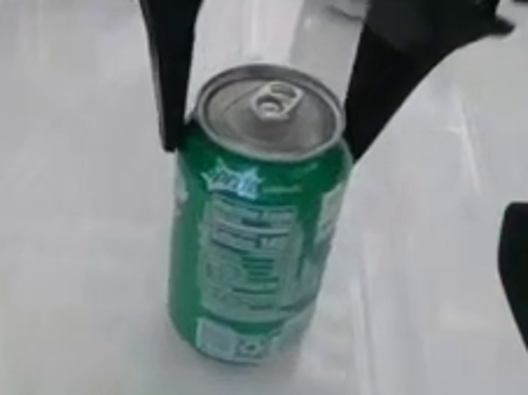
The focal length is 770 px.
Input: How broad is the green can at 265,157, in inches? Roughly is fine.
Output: About 2 inches.
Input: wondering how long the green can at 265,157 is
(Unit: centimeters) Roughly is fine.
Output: Somewhere around 13 centimeters.
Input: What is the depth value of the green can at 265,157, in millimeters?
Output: 263 millimeters or so.
